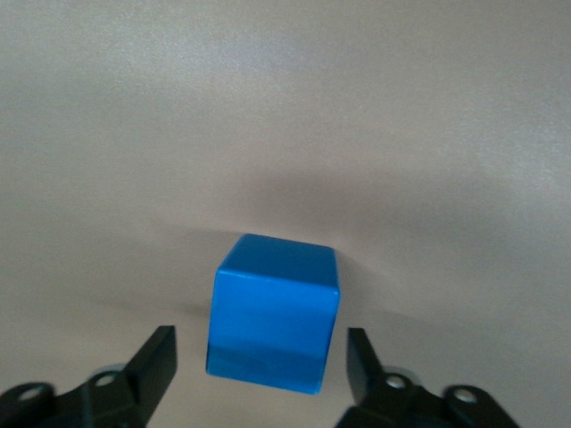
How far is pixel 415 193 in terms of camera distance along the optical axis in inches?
6.39

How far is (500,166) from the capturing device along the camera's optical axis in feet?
0.51

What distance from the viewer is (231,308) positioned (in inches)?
5.30

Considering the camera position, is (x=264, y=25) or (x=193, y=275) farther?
(x=193, y=275)

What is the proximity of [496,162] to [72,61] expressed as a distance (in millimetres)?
202

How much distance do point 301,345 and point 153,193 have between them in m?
0.10

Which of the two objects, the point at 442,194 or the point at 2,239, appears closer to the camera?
the point at 442,194

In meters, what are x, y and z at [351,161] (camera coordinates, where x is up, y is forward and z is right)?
(0.025, 0.161, 0.030)

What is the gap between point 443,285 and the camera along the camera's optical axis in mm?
172

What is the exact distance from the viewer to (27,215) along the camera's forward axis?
18.1 cm

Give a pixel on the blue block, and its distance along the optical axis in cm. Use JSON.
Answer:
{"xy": [276, 311], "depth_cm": 13.4}

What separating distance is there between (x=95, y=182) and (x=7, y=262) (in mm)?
73

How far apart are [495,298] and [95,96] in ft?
0.72

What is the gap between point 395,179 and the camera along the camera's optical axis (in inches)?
6.36

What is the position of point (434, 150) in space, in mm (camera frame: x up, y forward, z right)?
(30, 157, 67)

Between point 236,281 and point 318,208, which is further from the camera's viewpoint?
point 318,208

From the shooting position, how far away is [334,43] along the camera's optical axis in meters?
0.15

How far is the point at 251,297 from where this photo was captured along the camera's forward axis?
13.3 centimetres
